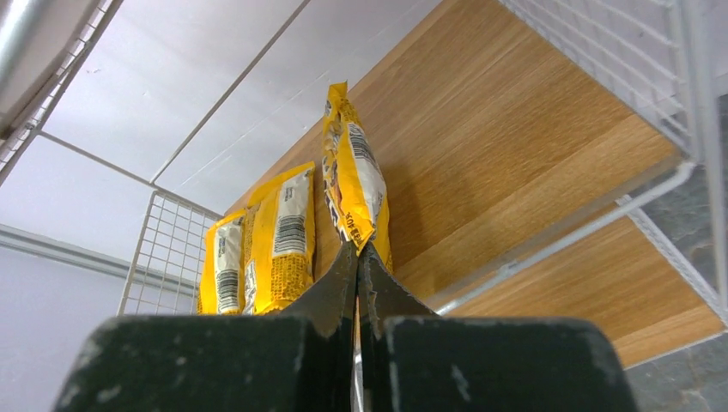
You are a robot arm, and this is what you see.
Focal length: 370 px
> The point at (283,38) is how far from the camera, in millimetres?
It's roughly 345 millimetres from the lens.
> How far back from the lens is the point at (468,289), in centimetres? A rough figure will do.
The camera is 16 centimetres from the point at (468,289).
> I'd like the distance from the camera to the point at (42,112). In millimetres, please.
Depth: 263 millimetres.
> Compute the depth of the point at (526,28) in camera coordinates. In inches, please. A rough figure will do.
Roughly 8 inches from the viewpoint.
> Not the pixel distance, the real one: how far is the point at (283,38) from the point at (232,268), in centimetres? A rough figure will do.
Just about 22 centimetres.
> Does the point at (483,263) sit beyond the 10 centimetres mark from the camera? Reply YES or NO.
YES
